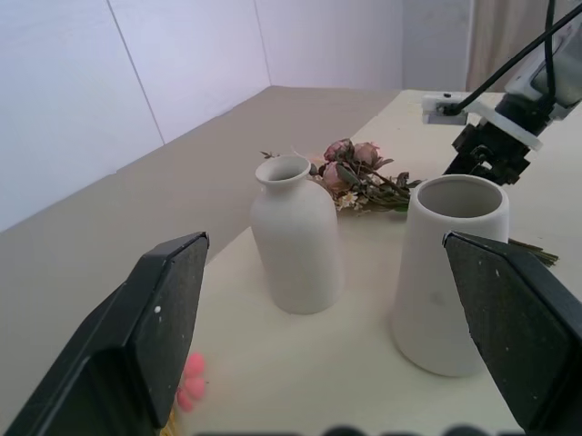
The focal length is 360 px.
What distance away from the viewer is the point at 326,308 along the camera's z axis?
13.53 inches

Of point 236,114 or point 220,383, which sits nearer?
point 220,383

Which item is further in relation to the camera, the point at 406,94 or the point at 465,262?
the point at 406,94

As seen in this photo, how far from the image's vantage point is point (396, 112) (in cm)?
71.5

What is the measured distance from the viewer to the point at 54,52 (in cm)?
56.9

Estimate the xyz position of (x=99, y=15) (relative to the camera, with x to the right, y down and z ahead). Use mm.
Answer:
(-332, -354, 612)

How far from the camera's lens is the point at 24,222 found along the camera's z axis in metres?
0.593

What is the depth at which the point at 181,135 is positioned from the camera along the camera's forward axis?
804 millimetres

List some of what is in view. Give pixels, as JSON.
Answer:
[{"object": "cone vase", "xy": [427, 282]}]

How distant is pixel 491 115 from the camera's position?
1.099 feet

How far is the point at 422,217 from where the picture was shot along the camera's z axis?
0.220 m

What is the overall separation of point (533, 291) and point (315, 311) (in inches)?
11.17

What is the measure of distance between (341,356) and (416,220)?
5.59 inches

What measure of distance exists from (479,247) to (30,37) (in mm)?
695

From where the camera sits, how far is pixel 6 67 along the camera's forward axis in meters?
0.525

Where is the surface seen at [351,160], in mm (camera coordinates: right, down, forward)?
(75, -74, 447)

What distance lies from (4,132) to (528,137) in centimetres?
69.1

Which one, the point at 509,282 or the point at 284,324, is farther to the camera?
the point at 284,324
